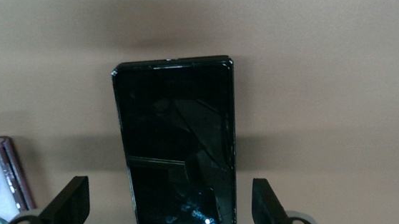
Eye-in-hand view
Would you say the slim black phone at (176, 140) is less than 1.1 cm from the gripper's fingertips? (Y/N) N
